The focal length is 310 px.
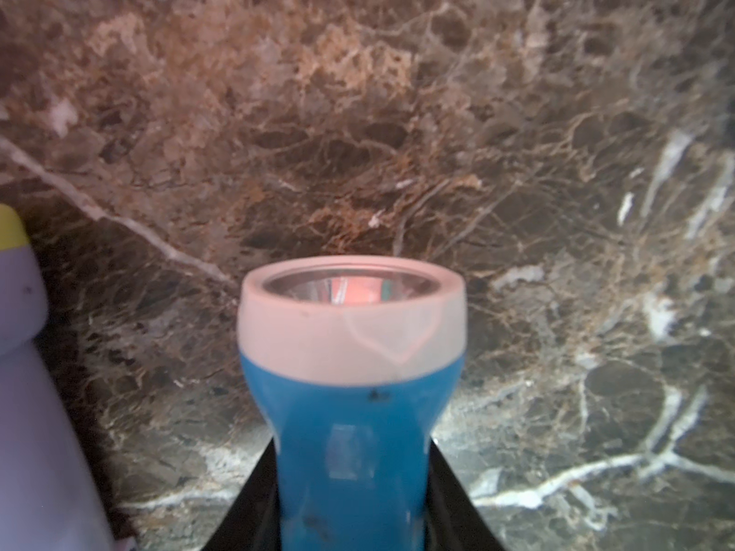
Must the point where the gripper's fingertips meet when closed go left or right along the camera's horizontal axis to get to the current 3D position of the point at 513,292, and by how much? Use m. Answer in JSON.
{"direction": "right", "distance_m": 0.050}

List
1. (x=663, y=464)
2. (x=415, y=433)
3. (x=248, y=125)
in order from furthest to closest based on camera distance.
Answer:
(x=663, y=464) → (x=248, y=125) → (x=415, y=433)

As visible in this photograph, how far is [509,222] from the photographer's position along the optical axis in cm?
9.4

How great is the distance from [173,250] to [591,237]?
12.5 centimetres

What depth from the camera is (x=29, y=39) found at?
0.08 meters

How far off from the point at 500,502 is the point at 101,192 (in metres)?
0.16

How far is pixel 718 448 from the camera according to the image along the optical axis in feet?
0.37

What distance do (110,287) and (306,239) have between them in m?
0.06

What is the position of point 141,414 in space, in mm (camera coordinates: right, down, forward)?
(-74, 43, 98)

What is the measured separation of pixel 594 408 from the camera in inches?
4.23

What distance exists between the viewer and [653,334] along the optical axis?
10.4 cm

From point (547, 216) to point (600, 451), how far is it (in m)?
0.08

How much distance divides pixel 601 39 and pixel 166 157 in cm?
12.4

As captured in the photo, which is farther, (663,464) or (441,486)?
(663,464)

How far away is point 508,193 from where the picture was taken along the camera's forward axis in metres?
0.09

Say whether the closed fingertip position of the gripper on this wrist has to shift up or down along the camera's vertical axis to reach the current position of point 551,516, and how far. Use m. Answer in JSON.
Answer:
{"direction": "down", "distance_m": 0.031}

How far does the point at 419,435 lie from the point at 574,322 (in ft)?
0.22

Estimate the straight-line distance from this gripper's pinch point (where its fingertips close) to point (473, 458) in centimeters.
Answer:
4.4

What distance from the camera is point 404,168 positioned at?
0.09 metres

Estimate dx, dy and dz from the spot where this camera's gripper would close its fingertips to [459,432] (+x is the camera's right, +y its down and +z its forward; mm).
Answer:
(36, 1, 10)

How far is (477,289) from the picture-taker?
97 millimetres

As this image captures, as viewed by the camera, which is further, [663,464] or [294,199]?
[663,464]

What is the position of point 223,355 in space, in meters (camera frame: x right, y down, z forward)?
(-0.046, 0.024, 0.096)

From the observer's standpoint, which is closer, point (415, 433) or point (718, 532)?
point (415, 433)

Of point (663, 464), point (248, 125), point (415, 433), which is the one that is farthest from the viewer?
point (663, 464)

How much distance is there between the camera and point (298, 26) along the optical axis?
8.0 cm

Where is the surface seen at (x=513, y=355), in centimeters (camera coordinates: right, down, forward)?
(4.6, 2.4, 10.2)
